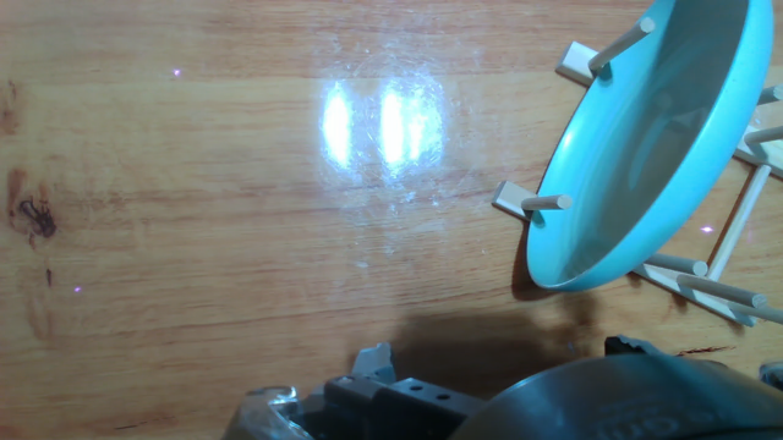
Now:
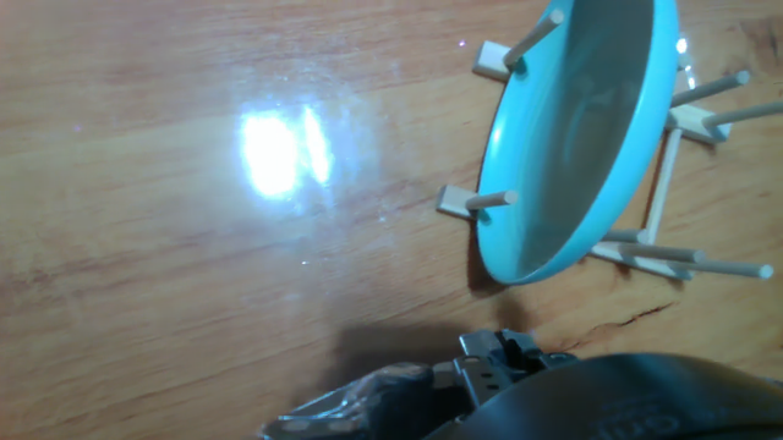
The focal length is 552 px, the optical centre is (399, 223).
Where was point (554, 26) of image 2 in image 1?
[645, 34]
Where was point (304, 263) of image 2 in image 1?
[353, 232]
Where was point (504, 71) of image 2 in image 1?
[588, 75]
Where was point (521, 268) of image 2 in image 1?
[564, 275]
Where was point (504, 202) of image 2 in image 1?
[557, 206]
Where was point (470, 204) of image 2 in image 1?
[525, 204]
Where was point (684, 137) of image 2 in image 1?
[772, 175]
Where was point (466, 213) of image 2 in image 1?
[521, 212]
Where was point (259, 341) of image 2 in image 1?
[298, 298]
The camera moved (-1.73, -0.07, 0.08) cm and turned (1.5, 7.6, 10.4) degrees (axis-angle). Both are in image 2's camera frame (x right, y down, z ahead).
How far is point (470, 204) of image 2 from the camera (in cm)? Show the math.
Match in image 1: (525, 204)
Lens distortion: small
Corrected for the turn = (525, 204) rotated by (-1.5, -7.6, -10.4) degrees = (446, 203)
Parallax in x = 446 - 470 = -24 px
Pixels from centre = 446 - 399 = 47 px
Depth = (focal length * move right - pixels from centre * move ahead) / parallax = (552 * (-1.73) - 47 * 0.08) / (-24) = (-954.96 - 3.76) / (-24) = -958.72 / (-24) = 39.9 cm
